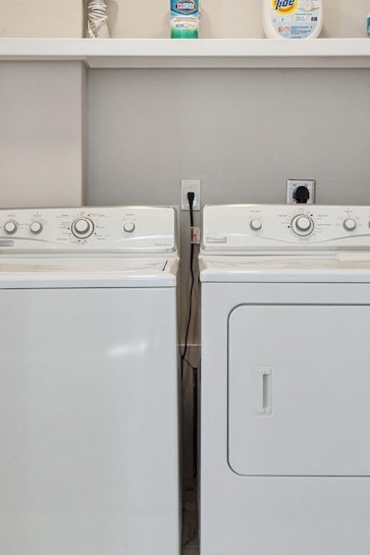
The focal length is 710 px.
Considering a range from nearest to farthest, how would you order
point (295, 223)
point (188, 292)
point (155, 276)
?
point (155, 276)
point (295, 223)
point (188, 292)

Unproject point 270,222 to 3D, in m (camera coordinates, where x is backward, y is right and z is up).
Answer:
(-2.30, 0.28, 0.18)

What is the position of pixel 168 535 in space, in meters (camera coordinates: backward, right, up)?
(-1.87, -0.04, -0.66)

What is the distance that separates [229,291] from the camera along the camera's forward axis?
72.7 inches

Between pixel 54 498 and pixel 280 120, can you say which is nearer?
pixel 54 498

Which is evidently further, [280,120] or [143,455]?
[280,120]

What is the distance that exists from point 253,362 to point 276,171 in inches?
41.3

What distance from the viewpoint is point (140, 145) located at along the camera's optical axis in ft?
8.80

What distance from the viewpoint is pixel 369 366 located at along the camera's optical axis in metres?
1.86

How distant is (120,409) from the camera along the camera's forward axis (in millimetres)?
1844

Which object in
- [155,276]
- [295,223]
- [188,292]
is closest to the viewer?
[155,276]

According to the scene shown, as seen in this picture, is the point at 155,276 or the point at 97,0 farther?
the point at 97,0

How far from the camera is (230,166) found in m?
2.68

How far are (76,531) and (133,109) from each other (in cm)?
152

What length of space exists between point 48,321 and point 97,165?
1020 mm

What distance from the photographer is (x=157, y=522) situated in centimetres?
186

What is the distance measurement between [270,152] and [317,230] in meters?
0.50

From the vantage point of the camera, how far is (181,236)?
2.70 metres

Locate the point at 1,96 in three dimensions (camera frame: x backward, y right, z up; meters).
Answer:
(-2.51, -0.66, 0.65)

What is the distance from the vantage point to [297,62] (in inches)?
101

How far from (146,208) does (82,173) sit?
340 mm

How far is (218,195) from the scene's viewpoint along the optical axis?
8.83ft

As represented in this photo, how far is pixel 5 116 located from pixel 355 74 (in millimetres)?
1304
